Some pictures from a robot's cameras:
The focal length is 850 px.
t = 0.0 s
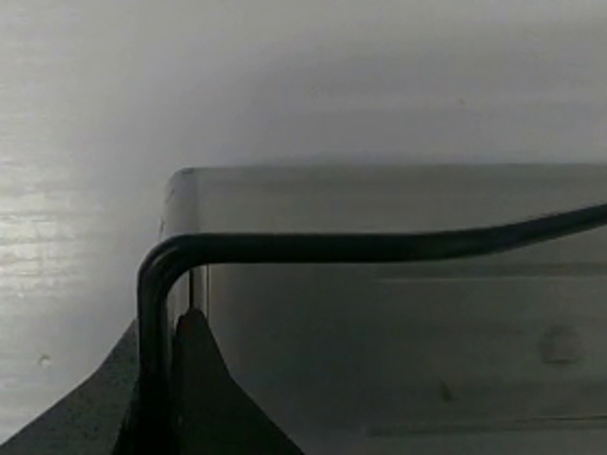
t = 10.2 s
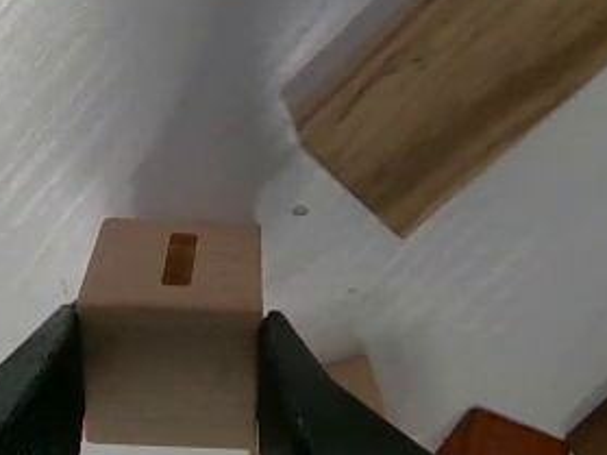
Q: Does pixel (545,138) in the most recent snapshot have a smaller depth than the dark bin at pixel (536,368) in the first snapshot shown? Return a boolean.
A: True
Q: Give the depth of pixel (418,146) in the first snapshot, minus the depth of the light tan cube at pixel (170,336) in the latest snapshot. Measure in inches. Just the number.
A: 2.7
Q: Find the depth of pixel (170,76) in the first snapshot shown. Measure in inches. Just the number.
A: 7.5
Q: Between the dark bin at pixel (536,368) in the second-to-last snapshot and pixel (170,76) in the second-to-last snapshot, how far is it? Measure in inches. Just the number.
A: 4.3
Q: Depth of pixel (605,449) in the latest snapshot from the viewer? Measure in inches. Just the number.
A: 8.0
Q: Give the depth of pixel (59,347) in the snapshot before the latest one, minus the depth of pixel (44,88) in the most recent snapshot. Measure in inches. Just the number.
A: 1.2
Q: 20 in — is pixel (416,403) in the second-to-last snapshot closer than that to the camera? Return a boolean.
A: True
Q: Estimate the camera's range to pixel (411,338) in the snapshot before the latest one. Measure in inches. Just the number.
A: 7.9
